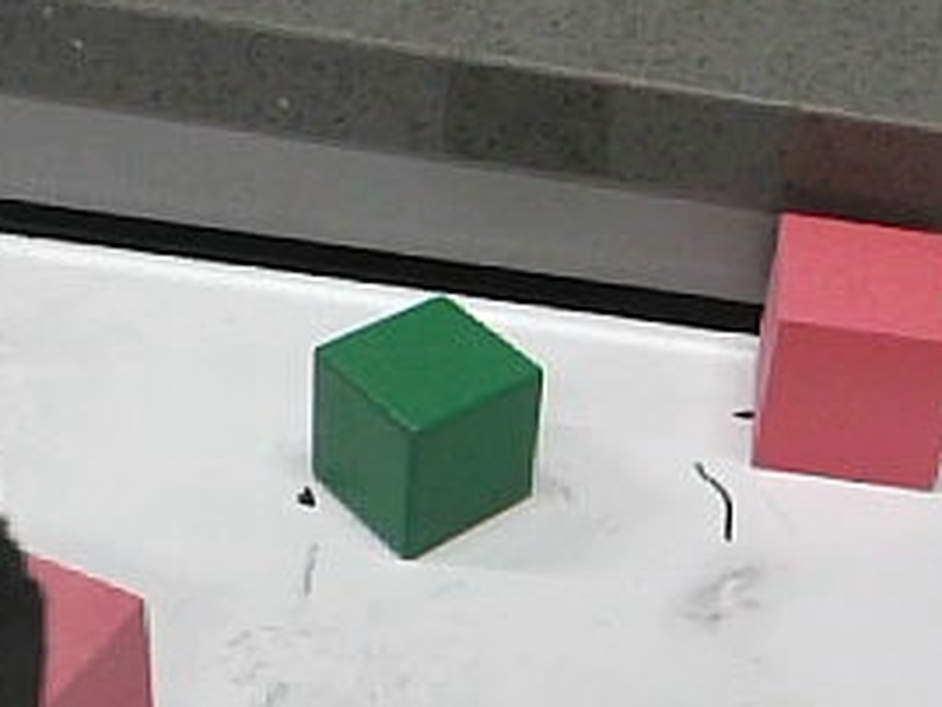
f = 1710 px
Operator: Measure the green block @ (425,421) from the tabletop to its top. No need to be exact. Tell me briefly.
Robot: As it sits, the green block @ (425,421) is 5 cm tall.
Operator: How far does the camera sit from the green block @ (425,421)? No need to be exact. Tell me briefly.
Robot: The camera is separated from the green block @ (425,421) by 47 cm.
